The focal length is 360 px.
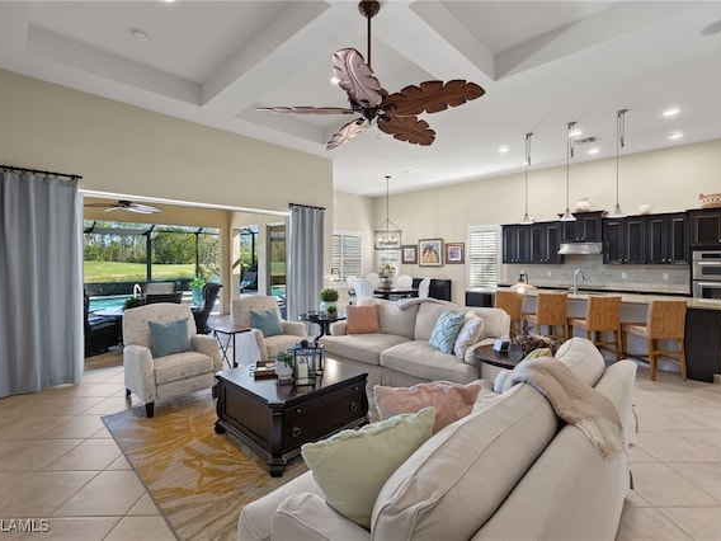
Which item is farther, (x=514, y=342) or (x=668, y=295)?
(x=668, y=295)

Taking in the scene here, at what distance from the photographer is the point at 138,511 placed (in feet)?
6.97

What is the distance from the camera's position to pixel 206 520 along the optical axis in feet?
6.68

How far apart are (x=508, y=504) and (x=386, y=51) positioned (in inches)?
154

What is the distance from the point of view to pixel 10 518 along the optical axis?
2.07m

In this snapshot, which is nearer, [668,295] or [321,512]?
[321,512]

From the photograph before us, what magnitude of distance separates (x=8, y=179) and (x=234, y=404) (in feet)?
11.1

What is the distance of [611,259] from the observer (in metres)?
6.42

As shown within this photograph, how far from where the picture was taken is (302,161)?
6416 millimetres

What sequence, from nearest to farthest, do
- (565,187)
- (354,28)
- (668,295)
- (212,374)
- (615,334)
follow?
1. (354,28)
2. (212,374)
3. (615,334)
4. (668,295)
5. (565,187)

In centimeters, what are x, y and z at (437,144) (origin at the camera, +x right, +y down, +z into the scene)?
(129, -210, 591)

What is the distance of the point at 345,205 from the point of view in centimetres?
994

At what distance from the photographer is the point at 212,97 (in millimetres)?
4275

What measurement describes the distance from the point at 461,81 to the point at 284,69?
6.95ft

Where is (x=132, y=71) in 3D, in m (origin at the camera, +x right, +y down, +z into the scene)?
(-2.51, -2.20, 4.00)

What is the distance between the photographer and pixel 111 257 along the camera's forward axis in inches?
337

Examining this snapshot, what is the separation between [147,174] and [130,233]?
4.95 metres

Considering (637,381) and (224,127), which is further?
(224,127)

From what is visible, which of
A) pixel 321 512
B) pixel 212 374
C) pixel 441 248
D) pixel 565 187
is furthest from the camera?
pixel 441 248

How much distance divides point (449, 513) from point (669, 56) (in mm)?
4439

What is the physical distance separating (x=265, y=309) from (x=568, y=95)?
176 inches

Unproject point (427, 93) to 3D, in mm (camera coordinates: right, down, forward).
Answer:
(450, -1185, 2377)

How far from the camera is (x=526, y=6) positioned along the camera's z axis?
296 centimetres
